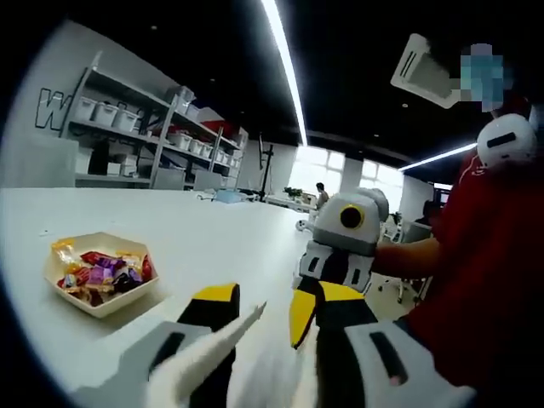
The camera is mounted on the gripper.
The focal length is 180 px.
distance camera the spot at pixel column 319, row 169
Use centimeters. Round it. Its depth is about 571cm.
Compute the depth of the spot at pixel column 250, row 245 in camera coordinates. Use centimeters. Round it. Maybe 53cm.
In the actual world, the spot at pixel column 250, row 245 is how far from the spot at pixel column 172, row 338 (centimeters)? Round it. I'd say 49cm.
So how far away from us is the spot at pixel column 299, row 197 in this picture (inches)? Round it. About 148in.
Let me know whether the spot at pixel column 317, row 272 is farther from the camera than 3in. Yes.
